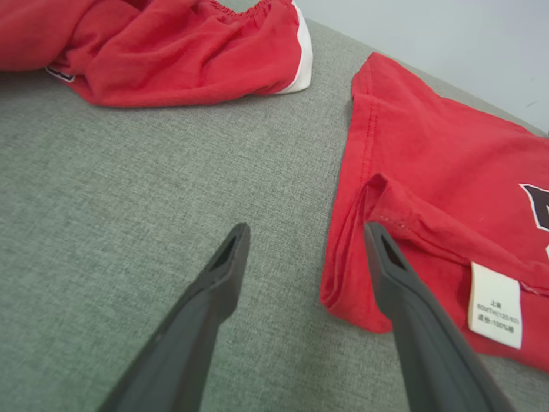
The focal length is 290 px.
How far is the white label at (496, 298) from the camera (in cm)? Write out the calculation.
True span ≈ 2.9 cm
Opposite edges: (494, 340), (498, 273)
Span in pixels = √((498 - 494)² + (340 - 273)²) = 67 px
Distance = focal length × true span / span in pixels = 290 × 2.9 / 67 = 12.6 cm
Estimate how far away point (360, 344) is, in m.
0.113
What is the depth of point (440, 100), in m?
0.242
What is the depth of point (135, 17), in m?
0.147
